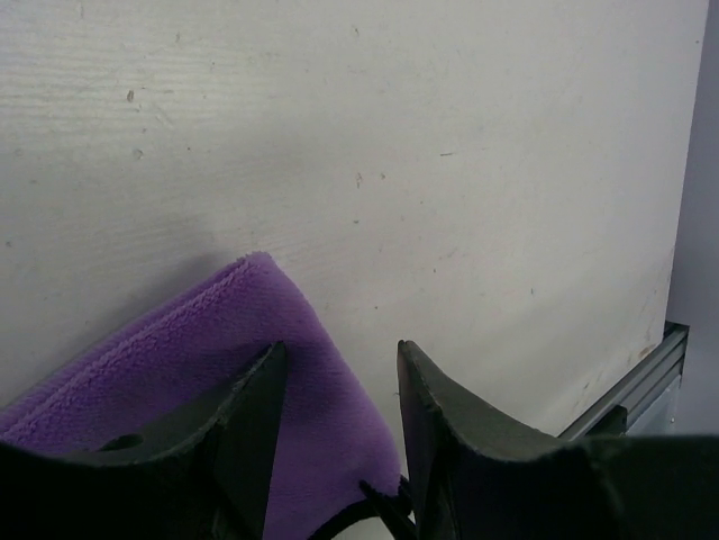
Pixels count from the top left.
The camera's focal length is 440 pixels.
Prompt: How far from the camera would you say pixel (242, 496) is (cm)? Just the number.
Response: 9

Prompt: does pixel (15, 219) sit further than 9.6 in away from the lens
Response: no

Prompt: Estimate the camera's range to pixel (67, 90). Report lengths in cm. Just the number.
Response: 14

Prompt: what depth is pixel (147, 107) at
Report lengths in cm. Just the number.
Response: 15

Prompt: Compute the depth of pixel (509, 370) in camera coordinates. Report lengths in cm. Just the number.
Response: 33

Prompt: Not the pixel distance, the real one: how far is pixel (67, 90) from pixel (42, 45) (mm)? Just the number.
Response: 13

